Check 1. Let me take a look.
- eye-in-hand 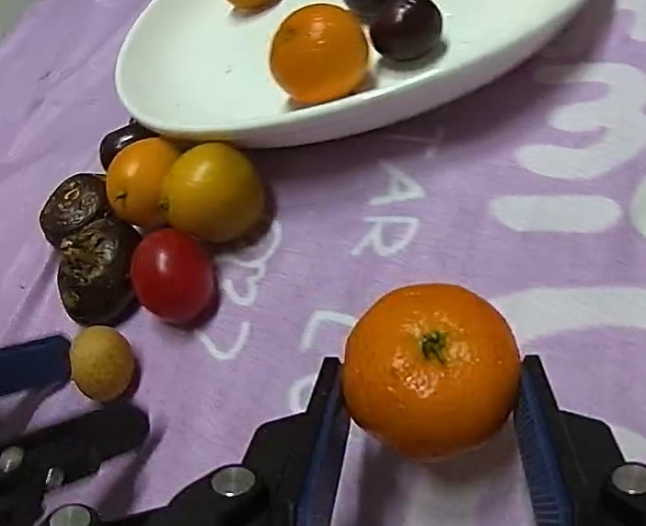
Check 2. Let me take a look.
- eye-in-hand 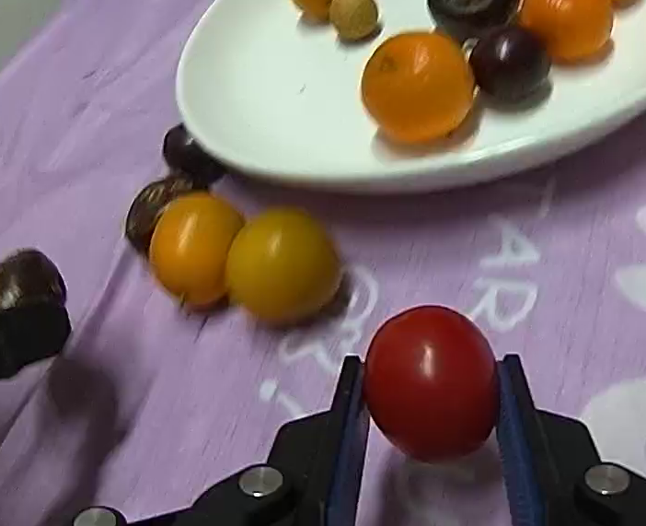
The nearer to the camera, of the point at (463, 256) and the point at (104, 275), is the point at (463, 256).
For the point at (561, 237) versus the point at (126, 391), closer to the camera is the point at (561, 237).
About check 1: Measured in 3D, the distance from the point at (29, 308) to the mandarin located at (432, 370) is 20.8 centimeters.
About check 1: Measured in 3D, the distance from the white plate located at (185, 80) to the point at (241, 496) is 25.2 centimeters.
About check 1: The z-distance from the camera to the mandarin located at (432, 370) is 10.6 centimeters.
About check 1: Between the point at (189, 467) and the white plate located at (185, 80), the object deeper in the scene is the white plate located at (185, 80).
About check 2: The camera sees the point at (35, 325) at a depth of 15.7 centimeters.
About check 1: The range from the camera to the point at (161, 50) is 29.8 centimeters.
